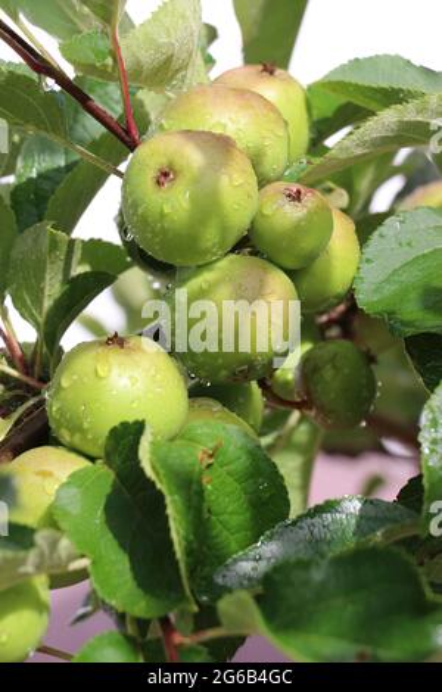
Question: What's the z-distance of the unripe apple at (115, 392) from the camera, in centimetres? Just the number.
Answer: 64.8

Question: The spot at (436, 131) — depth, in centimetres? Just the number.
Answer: 71.5

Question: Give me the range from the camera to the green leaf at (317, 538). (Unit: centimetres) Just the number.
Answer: 63.5

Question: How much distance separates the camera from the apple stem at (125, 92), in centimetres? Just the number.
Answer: 70.1

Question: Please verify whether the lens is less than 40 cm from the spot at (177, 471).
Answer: no

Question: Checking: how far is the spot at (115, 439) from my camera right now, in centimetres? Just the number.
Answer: 63.4

